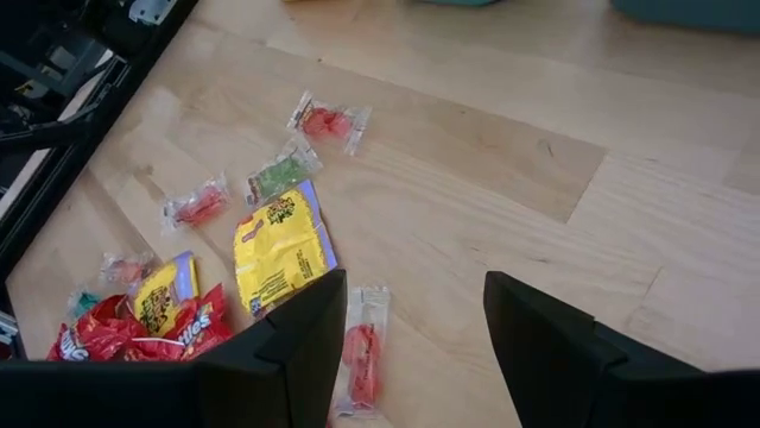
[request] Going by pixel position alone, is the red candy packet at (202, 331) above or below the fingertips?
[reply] The red candy packet at (202, 331) appears below the fingertips in the frame.
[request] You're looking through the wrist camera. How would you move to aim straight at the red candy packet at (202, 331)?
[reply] Aligning the claw with the red candy packet at (202, 331) in the end effector's frame takes 5.6 inches left and 4.8 inches down.
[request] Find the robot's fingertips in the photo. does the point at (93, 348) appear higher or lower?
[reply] The point at (93, 348) is lower in the photo.
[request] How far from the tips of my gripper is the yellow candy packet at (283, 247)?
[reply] The distance from the fingertips to the yellow candy packet at (283, 247) is 7.3 inches.
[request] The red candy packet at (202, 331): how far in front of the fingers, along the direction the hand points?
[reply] Projected onto the approach axis, the distance from the fingertips to the red candy packet at (202, 331) comes to 5.4 inches.
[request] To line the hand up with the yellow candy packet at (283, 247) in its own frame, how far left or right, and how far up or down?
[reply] To center the yellow candy packet at (283, 247) on the tool axis, the gripper moves 3.2 inches left and 2.4 inches down.
